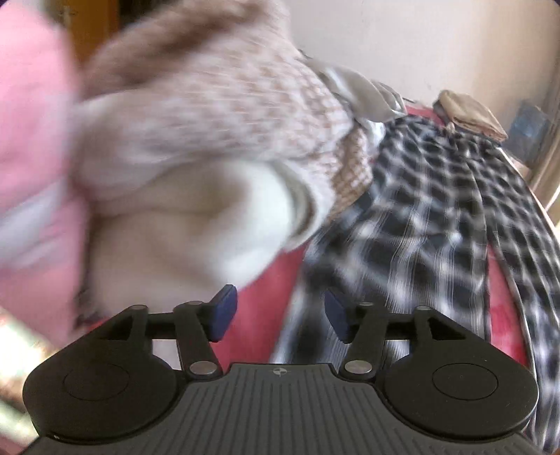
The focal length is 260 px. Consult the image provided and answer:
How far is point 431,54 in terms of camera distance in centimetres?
121.1

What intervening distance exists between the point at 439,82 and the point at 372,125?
167.1 centimetres

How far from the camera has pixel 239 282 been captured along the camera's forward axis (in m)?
0.192

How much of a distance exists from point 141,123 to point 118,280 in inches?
5.67

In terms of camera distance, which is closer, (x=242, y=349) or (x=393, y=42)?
(x=242, y=349)

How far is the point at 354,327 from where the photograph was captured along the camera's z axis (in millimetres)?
95

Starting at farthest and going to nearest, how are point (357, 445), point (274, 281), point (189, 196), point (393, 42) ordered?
point (393, 42)
point (274, 281)
point (189, 196)
point (357, 445)

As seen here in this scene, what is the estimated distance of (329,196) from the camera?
0.263 meters

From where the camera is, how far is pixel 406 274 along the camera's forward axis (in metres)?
0.248

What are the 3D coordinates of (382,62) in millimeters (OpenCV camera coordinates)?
(650, -1108, 1349)

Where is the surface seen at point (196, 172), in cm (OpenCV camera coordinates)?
(-5.8, -3.9, 16.4)

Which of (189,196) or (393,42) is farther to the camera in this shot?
(393,42)

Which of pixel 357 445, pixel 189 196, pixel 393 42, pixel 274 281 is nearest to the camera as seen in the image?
pixel 357 445

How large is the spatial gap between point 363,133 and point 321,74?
11.1 cm

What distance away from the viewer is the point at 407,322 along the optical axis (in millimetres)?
87

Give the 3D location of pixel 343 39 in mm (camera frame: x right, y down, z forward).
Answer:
(384, -1214, 1283)

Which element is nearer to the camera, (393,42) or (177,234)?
(177,234)

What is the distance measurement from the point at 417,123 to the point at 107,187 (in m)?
0.650

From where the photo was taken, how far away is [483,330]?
0.210 meters

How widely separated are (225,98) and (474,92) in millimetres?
2069

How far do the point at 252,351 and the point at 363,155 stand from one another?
10.21 inches

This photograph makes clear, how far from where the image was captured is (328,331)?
19.8 cm

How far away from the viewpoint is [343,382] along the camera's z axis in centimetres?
5.7
